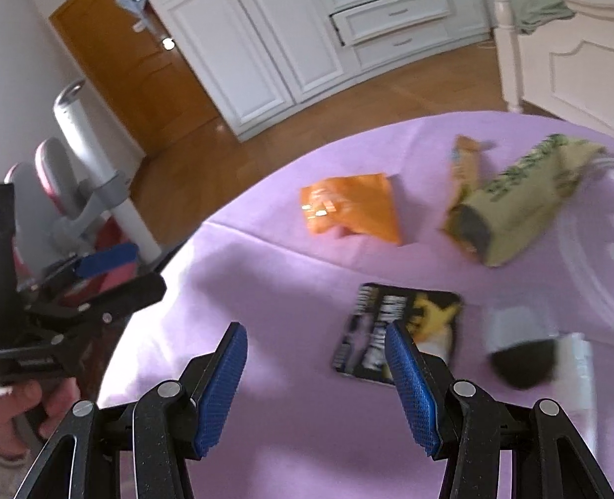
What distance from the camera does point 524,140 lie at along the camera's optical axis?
0.646 feet

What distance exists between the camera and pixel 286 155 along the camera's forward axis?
5.014 feet

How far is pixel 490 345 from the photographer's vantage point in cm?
13.2

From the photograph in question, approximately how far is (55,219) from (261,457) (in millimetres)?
818

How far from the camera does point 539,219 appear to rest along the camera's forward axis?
0.497 ft

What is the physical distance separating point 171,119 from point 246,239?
304.8 cm

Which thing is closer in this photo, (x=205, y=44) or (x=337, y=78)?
(x=205, y=44)

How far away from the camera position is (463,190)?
18.4cm

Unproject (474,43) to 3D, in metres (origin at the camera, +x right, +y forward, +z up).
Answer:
(1.283, 1.715, 1.611)

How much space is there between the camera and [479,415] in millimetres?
59

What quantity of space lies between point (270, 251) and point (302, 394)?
0.117m

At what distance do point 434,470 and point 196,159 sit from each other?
92.16 inches

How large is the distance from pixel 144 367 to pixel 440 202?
0.848ft

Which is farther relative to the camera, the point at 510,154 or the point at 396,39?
the point at 396,39

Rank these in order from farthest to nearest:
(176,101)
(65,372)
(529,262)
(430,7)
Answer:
(176,101)
(430,7)
(529,262)
(65,372)

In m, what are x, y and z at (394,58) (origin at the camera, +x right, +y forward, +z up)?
(0.591, 1.744, 1.312)

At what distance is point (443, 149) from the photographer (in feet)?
0.754

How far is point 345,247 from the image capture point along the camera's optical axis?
215 mm

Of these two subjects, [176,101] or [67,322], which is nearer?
[67,322]

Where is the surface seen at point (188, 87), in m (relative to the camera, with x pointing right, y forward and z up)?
(-1.156, 2.527, 1.571)

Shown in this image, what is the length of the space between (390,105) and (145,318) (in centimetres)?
157.7

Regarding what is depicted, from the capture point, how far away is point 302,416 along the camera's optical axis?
15.1 centimetres

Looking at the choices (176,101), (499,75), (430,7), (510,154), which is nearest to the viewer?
(510,154)
